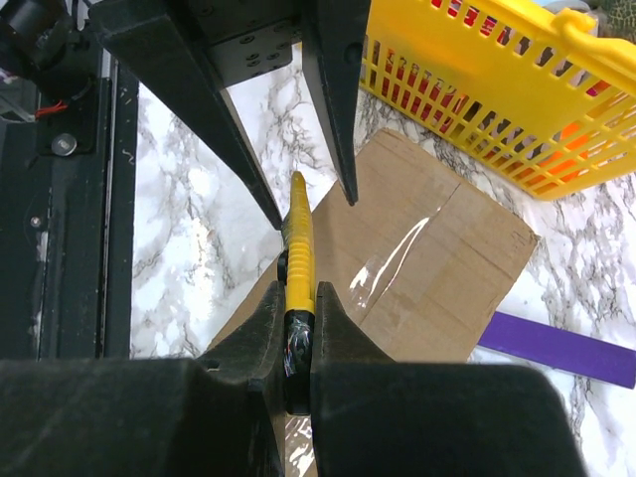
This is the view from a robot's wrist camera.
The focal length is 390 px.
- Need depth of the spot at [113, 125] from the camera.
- 500 millimeters
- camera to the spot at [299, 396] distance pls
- 102 millimeters
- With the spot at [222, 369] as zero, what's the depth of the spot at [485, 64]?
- 264 millimeters
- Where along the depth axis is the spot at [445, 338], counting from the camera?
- 266 millimeters
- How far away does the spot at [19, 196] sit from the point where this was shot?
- 467 millimeters
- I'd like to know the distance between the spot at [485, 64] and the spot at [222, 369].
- 358 millimeters
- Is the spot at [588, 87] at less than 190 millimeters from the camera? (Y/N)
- N
